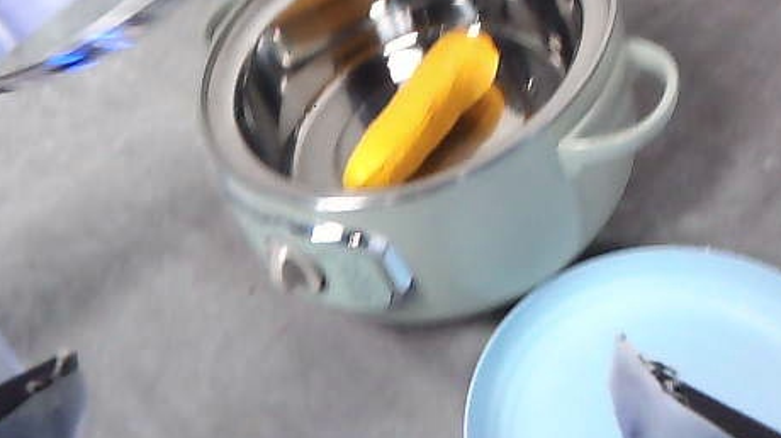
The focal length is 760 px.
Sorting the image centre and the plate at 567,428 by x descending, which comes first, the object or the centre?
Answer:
The object.
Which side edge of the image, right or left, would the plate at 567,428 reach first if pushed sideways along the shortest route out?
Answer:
Right.
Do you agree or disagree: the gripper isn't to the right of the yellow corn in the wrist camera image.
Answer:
Agree.
